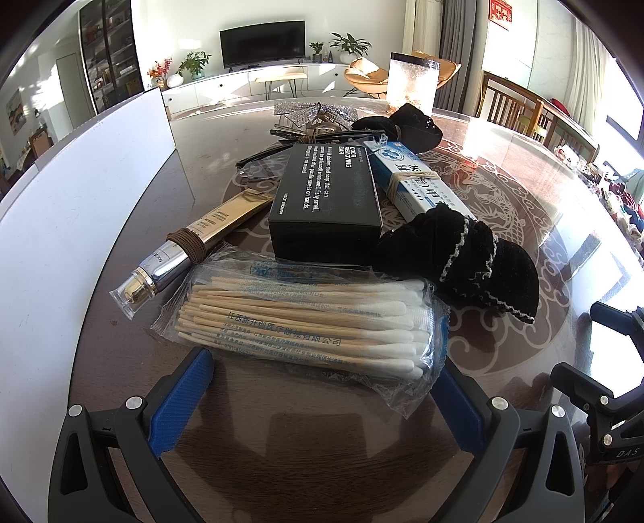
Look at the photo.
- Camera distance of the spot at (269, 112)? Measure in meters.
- 0.342 m
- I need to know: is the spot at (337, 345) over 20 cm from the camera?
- nope
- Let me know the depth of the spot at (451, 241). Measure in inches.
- 3.8 in
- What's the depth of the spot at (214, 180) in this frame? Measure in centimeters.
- 21.2 cm
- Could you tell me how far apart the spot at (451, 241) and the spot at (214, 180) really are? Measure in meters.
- 0.210 m
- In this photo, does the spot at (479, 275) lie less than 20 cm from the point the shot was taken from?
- yep
